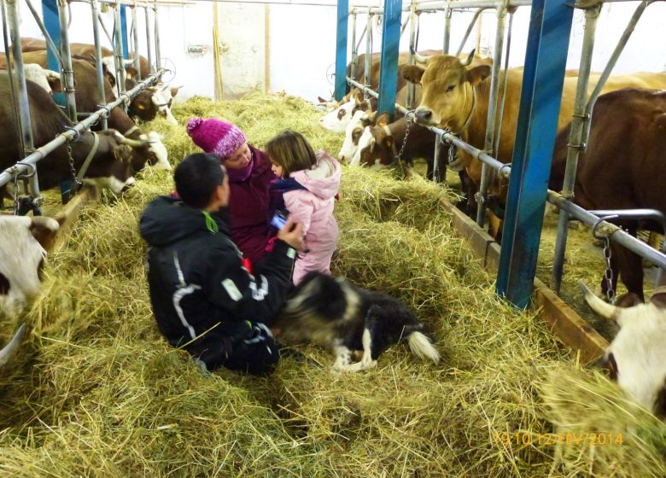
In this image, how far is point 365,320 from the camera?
3215mm

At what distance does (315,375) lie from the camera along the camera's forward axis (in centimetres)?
301

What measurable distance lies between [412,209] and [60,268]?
2817 mm

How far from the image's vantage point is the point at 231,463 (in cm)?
227

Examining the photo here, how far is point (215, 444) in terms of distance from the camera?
2.31 m

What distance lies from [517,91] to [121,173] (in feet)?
12.6

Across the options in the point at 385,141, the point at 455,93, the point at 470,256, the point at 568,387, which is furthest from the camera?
the point at 385,141

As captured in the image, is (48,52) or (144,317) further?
(48,52)

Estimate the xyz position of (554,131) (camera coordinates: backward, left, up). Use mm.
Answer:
(-3174, -1186, 578)

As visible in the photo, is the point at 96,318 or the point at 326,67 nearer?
the point at 96,318

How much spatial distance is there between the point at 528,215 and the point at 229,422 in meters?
1.94

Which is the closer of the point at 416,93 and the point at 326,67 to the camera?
the point at 416,93

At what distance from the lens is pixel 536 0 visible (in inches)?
123

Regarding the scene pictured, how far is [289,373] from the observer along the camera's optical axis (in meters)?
3.04

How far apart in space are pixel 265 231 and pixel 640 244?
2106mm

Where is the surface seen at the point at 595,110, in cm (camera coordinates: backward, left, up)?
(-407, -180, 88)

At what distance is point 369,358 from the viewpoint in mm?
3131

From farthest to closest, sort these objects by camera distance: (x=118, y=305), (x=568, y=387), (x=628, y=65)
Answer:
(x=628, y=65) > (x=118, y=305) > (x=568, y=387)

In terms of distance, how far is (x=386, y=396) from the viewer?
2.79m

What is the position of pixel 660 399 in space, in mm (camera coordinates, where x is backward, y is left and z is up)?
(-2086, -1152, -563)

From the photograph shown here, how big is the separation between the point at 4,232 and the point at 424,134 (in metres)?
4.84

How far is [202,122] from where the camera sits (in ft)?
11.1

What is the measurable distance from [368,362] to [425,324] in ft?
1.79
